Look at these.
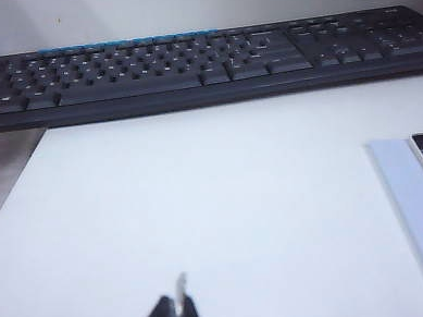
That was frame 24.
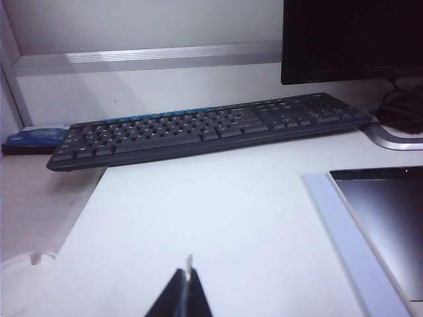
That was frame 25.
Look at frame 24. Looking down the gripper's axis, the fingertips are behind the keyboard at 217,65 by 12 in.
